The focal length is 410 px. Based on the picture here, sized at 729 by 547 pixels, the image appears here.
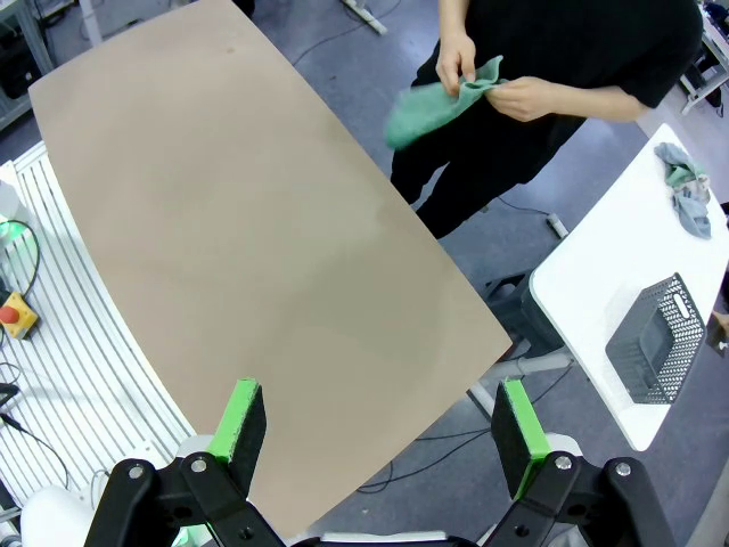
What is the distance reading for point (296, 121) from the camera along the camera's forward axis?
0.849 m

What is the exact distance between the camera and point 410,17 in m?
2.334

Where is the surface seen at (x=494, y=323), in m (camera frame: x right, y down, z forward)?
(0.271, 0.087, 0.843)

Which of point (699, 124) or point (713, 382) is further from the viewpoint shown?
point (699, 124)

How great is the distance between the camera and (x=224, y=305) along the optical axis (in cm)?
71.2

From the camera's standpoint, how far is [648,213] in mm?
1101

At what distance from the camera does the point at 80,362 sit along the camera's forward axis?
72.9cm

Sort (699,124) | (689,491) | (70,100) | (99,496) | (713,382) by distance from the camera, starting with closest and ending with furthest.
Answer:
(99,496)
(70,100)
(689,491)
(713,382)
(699,124)

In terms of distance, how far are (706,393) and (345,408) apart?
297.4 centimetres

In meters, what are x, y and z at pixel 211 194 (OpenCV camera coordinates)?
(-0.304, -0.172, 0.760)

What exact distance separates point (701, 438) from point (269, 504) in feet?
9.895

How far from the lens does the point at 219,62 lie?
0.846 m

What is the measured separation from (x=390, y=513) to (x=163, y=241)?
139.0cm

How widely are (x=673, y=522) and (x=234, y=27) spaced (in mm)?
3450

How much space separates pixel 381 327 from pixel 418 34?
7.428ft

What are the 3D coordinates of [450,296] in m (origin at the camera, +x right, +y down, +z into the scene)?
(0.171, 0.030, 0.829)

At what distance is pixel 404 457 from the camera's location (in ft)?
5.242

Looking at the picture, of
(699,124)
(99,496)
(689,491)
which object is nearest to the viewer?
(99,496)

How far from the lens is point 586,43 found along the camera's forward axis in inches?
22.56

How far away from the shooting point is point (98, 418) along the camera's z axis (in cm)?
70.9

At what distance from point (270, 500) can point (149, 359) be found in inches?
12.83

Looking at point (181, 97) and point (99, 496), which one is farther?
point (181, 97)

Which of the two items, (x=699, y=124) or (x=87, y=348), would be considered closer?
(x=87, y=348)
